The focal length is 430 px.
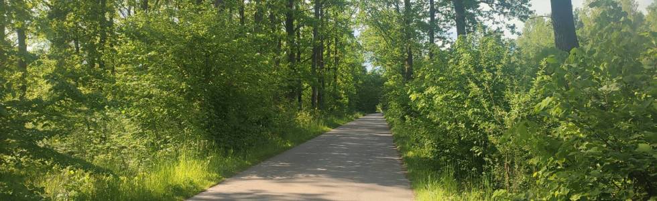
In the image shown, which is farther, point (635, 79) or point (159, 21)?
point (159, 21)

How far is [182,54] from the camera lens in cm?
1133

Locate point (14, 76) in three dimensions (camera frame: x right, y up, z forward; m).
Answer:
(-3.97, 0.30, 5.50)

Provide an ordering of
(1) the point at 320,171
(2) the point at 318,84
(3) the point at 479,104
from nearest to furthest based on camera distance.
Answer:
(3) the point at 479,104 → (1) the point at 320,171 → (2) the point at 318,84

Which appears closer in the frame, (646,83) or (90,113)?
(646,83)

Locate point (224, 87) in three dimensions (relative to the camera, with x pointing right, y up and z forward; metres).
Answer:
(-2.82, 0.36, 11.84)

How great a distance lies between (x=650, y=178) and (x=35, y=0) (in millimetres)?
15617

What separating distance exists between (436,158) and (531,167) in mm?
3316

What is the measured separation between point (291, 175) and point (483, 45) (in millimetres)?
4661

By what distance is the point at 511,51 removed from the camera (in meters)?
8.73

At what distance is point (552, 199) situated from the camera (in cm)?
370

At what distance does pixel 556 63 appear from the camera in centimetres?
354

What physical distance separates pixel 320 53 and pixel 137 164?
23804 millimetres

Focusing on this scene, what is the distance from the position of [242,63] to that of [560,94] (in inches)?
382

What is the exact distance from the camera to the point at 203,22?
11.7 meters

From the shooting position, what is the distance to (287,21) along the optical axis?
76.2ft

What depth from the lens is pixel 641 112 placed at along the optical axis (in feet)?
10.2

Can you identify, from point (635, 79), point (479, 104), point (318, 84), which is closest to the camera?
point (635, 79)

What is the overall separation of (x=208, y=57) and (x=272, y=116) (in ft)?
10.8

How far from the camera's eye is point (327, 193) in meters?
7.20

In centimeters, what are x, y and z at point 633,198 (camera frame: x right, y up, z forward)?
(249, -80, 354)

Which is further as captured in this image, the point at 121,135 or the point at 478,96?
the point at 121,135

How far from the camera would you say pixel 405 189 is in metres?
7.64
